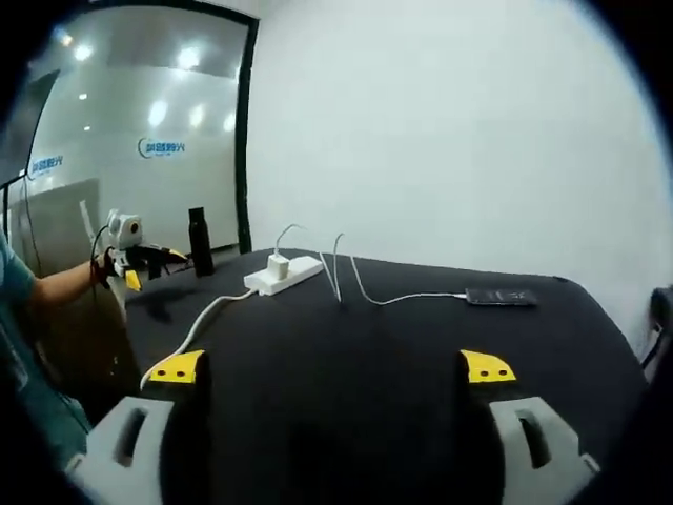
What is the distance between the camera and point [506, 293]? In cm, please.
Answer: 36.1 cm from the camera.
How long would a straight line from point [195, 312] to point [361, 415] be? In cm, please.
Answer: I'd say 36.8 cm.
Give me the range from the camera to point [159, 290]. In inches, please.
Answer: It's 18.7 in away.
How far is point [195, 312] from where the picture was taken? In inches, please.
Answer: Roughly 14.6 in from the viewpoint.
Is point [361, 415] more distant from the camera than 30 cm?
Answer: no
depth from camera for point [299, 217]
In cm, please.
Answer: Maybe 89.9 cm.
